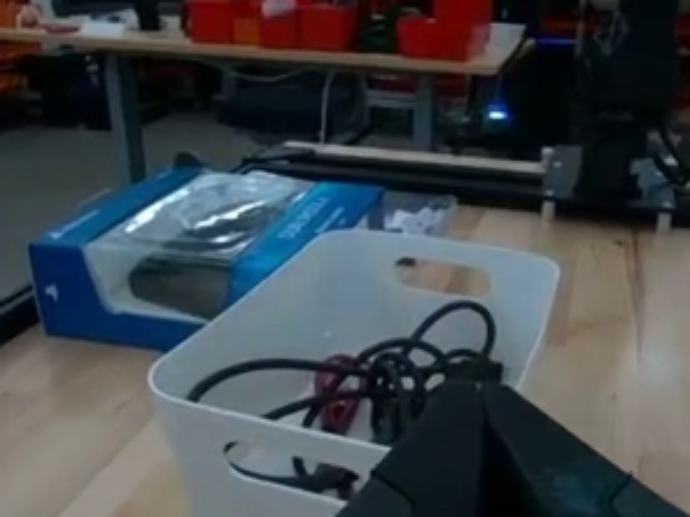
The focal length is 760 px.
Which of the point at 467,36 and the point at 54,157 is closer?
the point at 467,36

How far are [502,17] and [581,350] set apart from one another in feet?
8.229

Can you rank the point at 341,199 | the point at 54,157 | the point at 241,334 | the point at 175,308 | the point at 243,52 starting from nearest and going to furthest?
the point at 241,334
the point at 175,308
the point at 341,199
the point at 243,52
the point at 54,157

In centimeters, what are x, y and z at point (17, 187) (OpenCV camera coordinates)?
(-160.1, -34.4, 391.0)

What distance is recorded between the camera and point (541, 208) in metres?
0.732

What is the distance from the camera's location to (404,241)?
42.4 centimetres

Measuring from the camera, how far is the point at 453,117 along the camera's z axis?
3156 mm

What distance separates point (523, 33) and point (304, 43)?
0.739 m

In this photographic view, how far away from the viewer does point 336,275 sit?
16.39 inches

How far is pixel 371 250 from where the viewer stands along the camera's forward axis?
1.385ft

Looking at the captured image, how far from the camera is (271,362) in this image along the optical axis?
13.62 inches

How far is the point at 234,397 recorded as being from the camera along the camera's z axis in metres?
0.353

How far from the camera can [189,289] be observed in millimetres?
475

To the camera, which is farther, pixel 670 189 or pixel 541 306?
pixel 670 189

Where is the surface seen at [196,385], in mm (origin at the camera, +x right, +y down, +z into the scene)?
(-62, 55, 329)

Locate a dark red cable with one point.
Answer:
[348,394]

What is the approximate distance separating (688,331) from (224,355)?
12.90 inches

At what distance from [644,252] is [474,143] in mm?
2515
